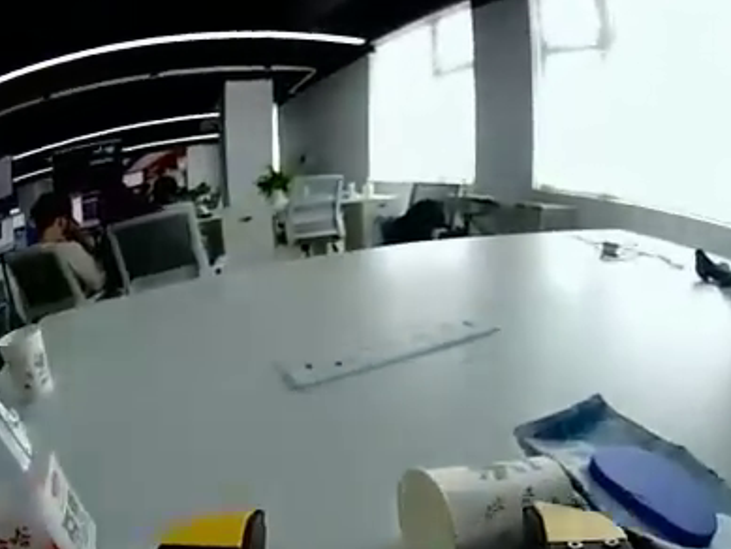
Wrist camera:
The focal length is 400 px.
### Verify: pixel column 162, row 125 has smaller depth from the camera than pixel column 444, row 279. Return a boolean.
False

### Verify: pixel column 527, row 17 has smaller depth from the camera than pixel column 153, row 354. Return a boolean.
False

### Verify: pixel column 367, row 209 has smaller depth from the camera than pixel column 399, row 136. Return a boolean.
True

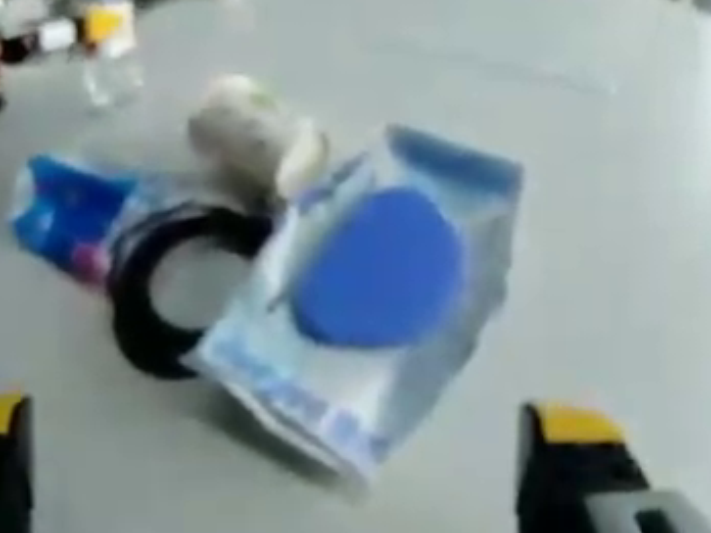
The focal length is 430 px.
### Verify: pixel column 417, row 391 has smaller depth from the camera than pixel column 54, row 325. Return a boolean.
True

### Verify: pixel column 552, row 389 has smaller depth from the camera than pixel column 217, row 143. Return a boolean.
True

### Verify: pixel column 268, row 348 has smaller depth from the camera than pixel column 33, row 43. Return a boolean.
True

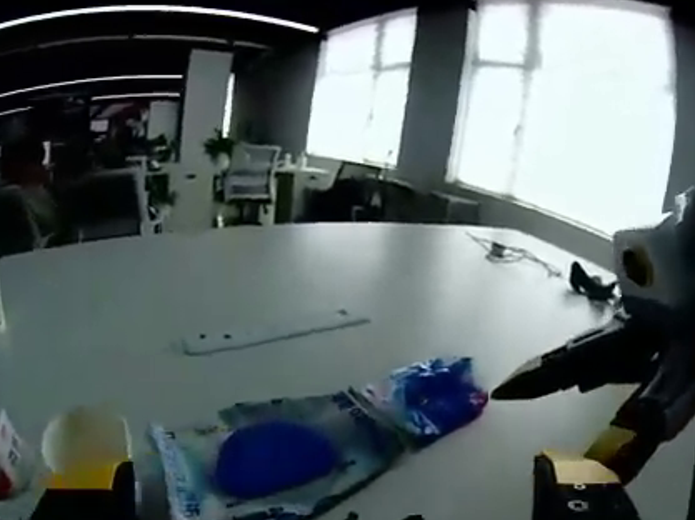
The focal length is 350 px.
### Verify: pixel column 347, row 117 has smaller depth from the camera than pixel column 109, row 217. Return a boolean.
False

### Verify: pixel column 302, row 132 has smaller depth from the camera than pixel column 474, row 279. Return a boolean.
False

### Verify: pixel column 250, row 200 has smaller depth from the camera than pixel column 409, row 207. Return a boolean.
False

